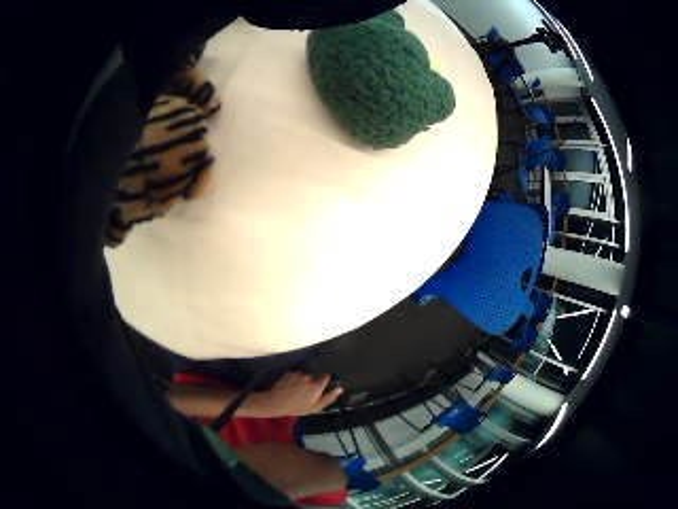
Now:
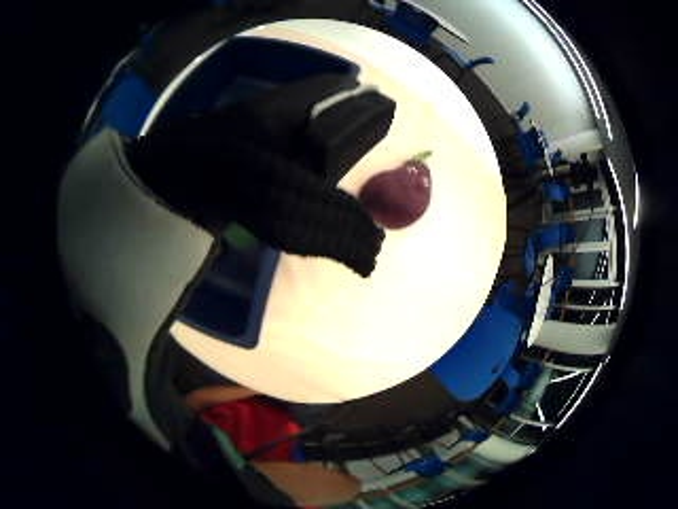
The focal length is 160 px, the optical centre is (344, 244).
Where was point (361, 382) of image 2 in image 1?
[278, 290]
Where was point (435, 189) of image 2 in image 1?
out of view
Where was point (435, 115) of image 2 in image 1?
out of view
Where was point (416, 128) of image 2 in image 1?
out of view
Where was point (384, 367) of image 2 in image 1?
[326, 243]
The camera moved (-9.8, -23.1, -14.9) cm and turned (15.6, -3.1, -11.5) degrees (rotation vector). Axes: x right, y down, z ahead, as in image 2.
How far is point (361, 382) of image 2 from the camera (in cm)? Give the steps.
Same point in image 1: (278, 290)
Lens distortion: too large to triangulate
Depth ~ 27.0 cm
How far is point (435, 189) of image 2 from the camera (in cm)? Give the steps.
Same point in image 1: out of view, so can't triangulate
Depth ~ 31.6 cm
